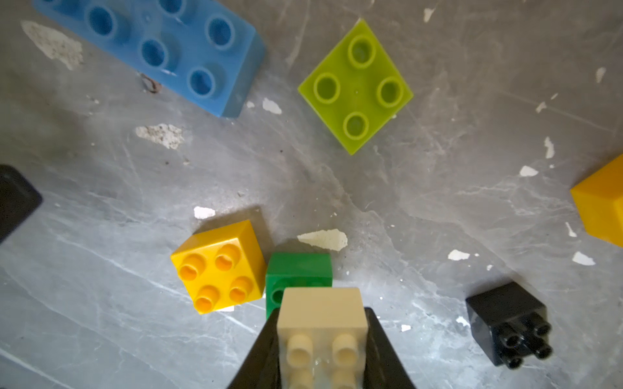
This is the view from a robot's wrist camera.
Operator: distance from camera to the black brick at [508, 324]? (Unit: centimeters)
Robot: 11.8 centimeters
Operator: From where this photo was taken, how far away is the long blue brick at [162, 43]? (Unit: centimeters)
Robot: 7.2 centimeters
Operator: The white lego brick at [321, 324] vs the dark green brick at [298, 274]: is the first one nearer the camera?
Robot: yes
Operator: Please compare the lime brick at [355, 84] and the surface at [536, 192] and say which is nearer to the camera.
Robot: the lime brick at [355, 84]
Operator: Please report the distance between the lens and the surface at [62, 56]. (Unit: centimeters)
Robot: 9.0 centimeters
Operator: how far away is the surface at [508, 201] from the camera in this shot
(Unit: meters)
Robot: 0.121 meters
